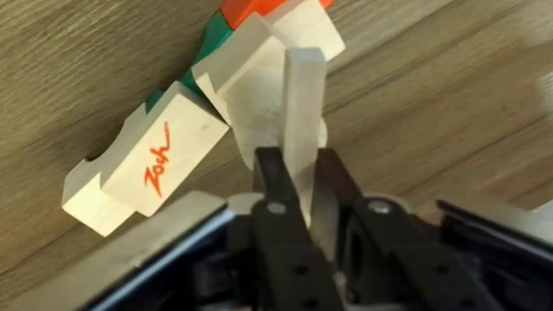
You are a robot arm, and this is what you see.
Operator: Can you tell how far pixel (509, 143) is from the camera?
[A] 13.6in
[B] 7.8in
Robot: A
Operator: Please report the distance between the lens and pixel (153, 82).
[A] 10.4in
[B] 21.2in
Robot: A
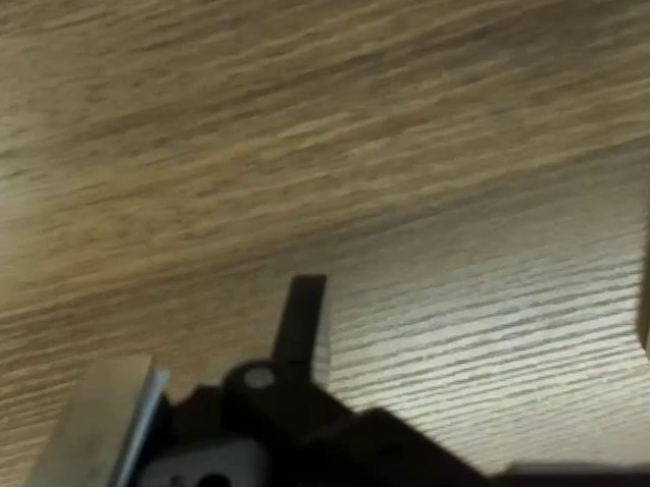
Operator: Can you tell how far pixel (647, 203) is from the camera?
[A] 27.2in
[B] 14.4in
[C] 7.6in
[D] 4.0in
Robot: C
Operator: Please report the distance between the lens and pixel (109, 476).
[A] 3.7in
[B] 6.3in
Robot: A
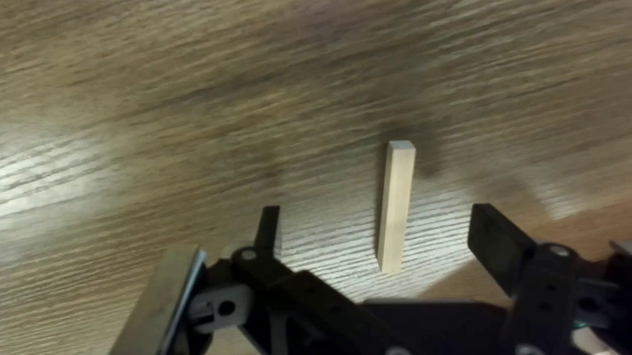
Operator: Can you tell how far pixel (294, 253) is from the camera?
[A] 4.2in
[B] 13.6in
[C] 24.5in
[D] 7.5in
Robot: D
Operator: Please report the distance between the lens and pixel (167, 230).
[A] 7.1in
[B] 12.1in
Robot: A
